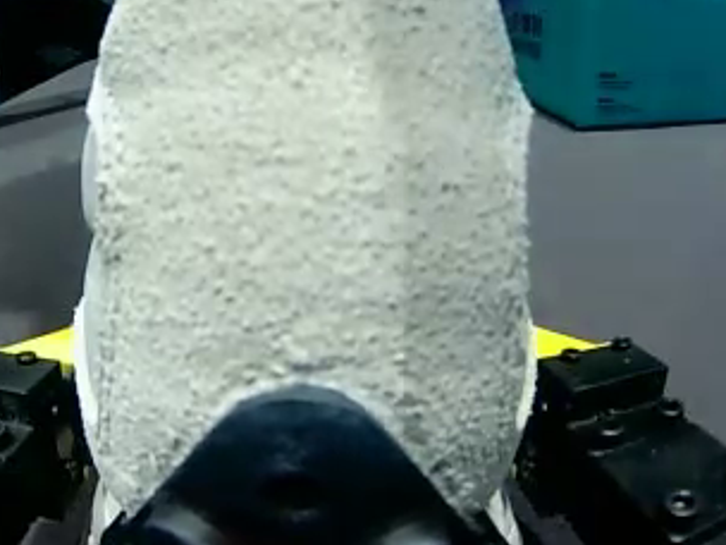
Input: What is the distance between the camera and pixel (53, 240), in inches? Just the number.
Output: 8.9
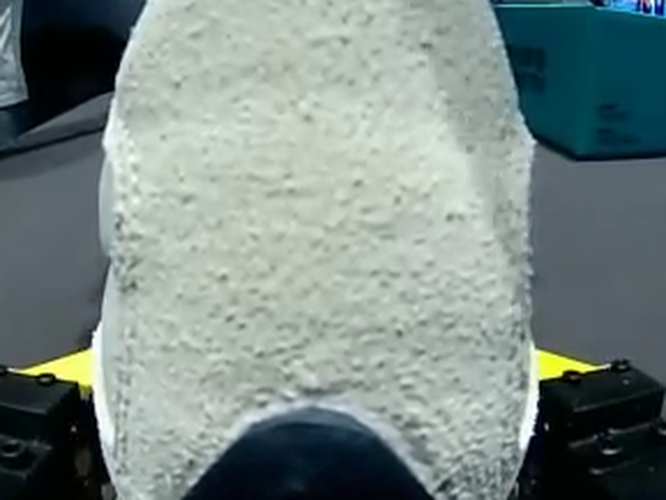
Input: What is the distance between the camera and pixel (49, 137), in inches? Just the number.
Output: 20.9
